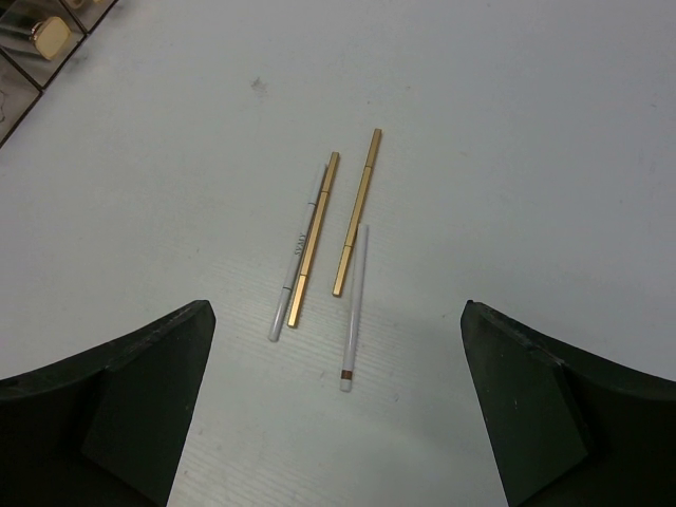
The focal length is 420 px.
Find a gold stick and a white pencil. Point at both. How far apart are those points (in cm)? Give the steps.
Gold stick: pixel (367, 173), depth ≈ 34.4 cm
White pencil: pixel (362, 231), depth ≈ 32.7 cm
Difference in the image plane ≈ 4.9 cm
Depth difference = 34.4 - 32.7 = 1.7 cm
Distance = sqrt(difference in the image plane^2 + depth difference^2) = sqrt(4.9^2 + 1.7^2) = 5.2 cm
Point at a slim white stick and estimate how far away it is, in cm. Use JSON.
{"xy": [289, 280], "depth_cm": 31.6}
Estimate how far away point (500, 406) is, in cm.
11.3
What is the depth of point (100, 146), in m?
0.38
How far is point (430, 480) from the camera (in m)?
0.27
